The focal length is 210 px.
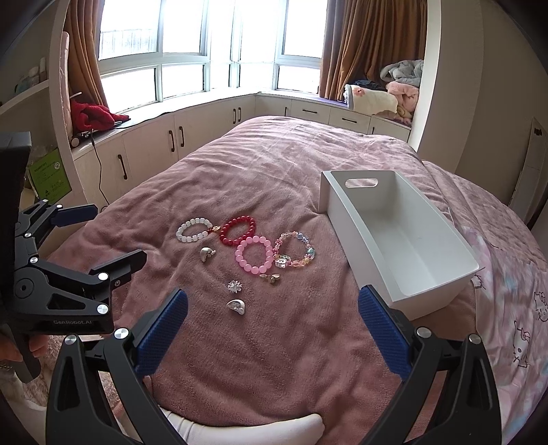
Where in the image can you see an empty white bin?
(356, 239)

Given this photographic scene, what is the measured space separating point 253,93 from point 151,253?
1852 millimetres

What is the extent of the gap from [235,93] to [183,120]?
786 mm

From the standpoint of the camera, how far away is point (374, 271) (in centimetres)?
23.5

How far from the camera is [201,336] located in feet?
0.79

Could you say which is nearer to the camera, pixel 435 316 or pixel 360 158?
pixel 435 316

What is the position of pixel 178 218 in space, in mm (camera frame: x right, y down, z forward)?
(-191, -19, 394)

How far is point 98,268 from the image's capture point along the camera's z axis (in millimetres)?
104

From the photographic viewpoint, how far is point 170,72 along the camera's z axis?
135.3 centimetres

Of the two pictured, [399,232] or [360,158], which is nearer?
[399,232]

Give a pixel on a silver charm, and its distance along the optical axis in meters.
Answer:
(207, 255), 0.341 meters

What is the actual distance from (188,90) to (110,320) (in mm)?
2291

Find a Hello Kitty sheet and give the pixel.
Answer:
(514, 308)

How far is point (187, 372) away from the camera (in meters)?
0.20

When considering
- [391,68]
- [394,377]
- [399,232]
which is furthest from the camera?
[391,68]

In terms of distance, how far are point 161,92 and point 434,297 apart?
2.05 m

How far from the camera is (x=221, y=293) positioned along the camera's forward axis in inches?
11.42

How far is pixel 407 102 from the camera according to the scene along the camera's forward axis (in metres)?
1.31

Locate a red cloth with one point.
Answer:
(92,114)

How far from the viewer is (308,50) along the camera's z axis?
1723mm

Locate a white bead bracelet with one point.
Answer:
(194, 230)

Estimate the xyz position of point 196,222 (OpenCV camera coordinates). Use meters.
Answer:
(-0.151, -0.010, 0.394)
